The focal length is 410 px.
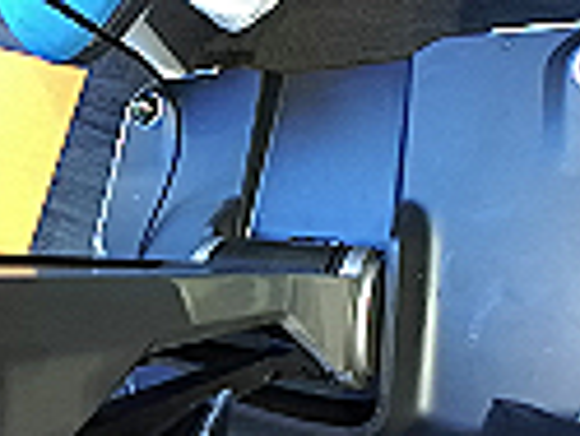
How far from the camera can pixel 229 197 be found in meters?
0.50

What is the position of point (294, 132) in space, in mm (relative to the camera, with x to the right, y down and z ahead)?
(6, -112, 529)

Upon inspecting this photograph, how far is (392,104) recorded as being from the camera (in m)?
0.49

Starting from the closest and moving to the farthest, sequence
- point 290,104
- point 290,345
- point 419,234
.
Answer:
point 290,345 < point 419,234 < point 290,104

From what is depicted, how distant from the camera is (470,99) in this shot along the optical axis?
415 mm

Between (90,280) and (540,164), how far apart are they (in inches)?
15.27

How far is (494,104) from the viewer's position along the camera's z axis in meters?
0.40

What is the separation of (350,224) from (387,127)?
5.03 inches

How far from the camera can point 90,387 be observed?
0.448 feet

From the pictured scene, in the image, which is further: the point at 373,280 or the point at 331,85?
the point at 331,85

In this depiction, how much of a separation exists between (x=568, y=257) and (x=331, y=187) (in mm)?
244

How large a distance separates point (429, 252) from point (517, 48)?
0.23 metres

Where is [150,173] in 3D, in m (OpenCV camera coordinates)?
(-0.194, -0.061, 0.566)

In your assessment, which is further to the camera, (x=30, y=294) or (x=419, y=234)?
(x=419, y=234)

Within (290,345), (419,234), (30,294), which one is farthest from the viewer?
(419,234)

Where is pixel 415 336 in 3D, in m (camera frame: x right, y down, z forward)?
(0.116, 0.110, 0.374)

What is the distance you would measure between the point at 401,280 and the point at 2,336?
1.085ft

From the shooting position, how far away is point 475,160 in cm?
39.7

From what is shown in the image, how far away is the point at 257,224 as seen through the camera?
1.650 feet

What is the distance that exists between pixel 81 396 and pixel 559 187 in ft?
1.30

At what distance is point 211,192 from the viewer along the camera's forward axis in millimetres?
519

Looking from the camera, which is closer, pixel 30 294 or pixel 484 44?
pixel 30 294

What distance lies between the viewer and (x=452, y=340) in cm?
36.6
